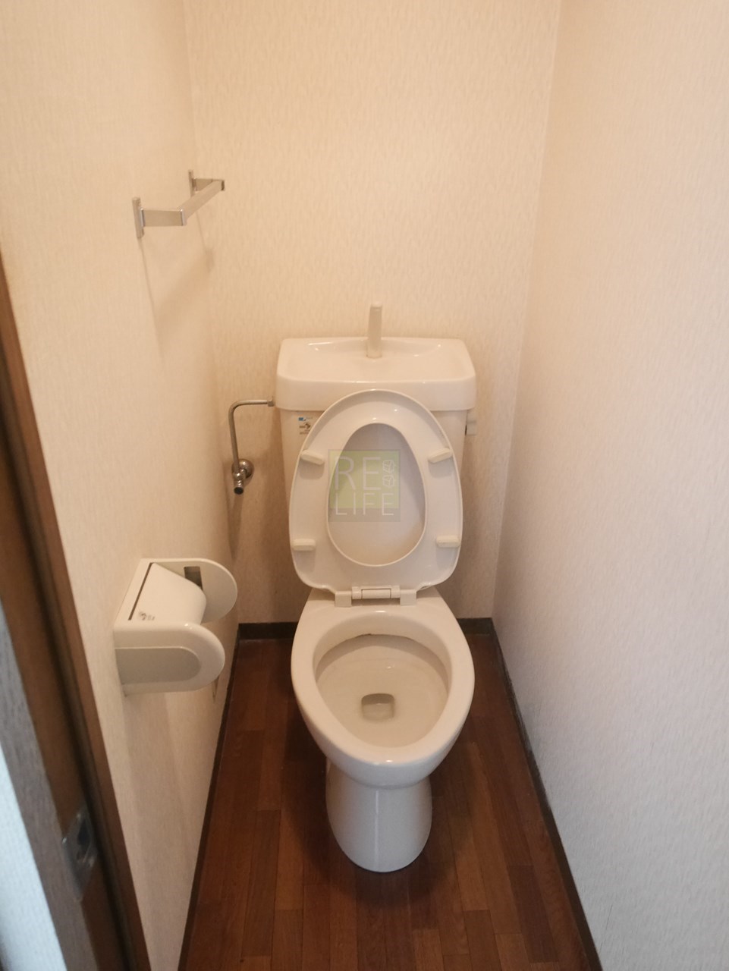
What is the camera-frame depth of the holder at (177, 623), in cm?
100.4
